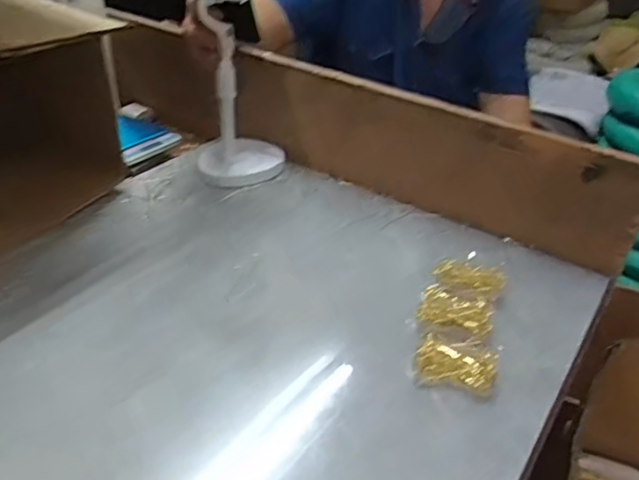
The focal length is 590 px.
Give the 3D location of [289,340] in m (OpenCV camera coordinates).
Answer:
(-0.029, 0.099, 0.577)

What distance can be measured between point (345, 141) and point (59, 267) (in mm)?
408

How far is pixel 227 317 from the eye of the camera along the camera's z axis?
23.53 inches

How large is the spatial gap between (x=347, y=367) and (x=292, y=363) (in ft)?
0.186

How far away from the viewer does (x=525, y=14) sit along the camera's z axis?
4.173ft

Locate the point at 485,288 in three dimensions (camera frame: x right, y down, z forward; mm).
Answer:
(177, 52, 618)

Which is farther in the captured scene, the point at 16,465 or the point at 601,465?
the point at 601,465

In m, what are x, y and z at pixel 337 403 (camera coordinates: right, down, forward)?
(0.015, 0.138, 0.495)

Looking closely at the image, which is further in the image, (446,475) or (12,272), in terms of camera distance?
(12,272)

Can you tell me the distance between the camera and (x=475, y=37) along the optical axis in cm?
128.3

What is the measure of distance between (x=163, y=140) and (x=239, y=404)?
512 mm

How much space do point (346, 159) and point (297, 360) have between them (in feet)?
1.238

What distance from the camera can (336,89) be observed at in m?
0.795

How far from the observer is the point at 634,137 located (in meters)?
1.728

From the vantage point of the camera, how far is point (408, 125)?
0.757 m

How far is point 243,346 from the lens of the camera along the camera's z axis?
566 millimetres

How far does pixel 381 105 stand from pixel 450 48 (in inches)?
23.62

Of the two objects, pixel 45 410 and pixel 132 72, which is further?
pixel 132 72

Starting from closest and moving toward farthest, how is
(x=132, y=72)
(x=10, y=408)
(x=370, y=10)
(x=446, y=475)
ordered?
1. (x=446, y=475)
2. (x=10, y=408)
3. (x=132, y=72)
4. (x=370, y=10)

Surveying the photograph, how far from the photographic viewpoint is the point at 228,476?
1.452 ft

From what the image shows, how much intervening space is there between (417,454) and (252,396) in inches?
5.86

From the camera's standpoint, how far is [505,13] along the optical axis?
125.9 cm

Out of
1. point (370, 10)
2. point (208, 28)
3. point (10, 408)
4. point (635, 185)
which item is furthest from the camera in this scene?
point (370, 10)
